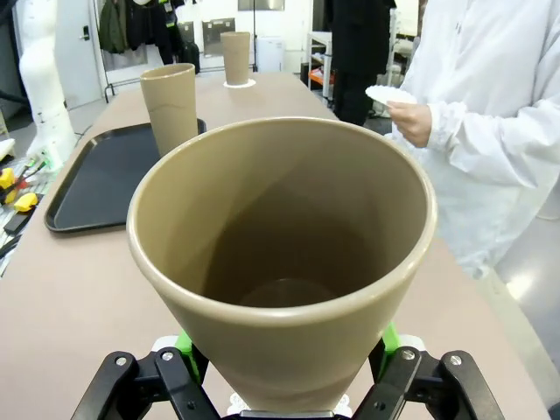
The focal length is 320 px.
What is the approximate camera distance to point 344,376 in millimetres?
92

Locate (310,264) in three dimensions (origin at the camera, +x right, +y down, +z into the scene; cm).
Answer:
(1.3, 2.1, 15.1)

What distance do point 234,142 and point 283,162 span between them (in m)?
0.020

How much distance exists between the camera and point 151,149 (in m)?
0.559

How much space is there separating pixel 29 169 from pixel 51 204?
50.4cm

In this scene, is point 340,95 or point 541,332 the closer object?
point 541,332

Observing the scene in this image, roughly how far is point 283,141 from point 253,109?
2.091 ft

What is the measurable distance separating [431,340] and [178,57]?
3982 millimetres

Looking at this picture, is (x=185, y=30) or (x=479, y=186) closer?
(x=479, y=186)

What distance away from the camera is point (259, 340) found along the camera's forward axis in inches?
2.39

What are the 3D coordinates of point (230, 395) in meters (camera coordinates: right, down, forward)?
(-0.043, 0.144, 0.231)

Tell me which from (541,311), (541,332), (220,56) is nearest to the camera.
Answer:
(541,332)

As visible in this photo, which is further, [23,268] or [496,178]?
[496,178]

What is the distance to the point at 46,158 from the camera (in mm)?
740

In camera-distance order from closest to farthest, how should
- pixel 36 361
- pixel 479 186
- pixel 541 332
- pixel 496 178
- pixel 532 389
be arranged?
1. pixel 532 389
2. pixel 36 361
3. pixel 496 178
4. pixel 479 186
5. pixel 541 332

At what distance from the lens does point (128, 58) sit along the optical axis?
331.7 centimetres

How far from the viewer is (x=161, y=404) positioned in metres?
0.221

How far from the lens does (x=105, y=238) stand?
1.220 feet

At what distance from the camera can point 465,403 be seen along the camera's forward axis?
2.68 inches

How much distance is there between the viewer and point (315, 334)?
0.060 m

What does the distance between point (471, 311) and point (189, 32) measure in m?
4.167

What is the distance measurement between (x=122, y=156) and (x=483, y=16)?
71.0 cm

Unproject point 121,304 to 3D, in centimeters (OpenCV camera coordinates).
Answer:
(-17.0, 8.8, 29.7)
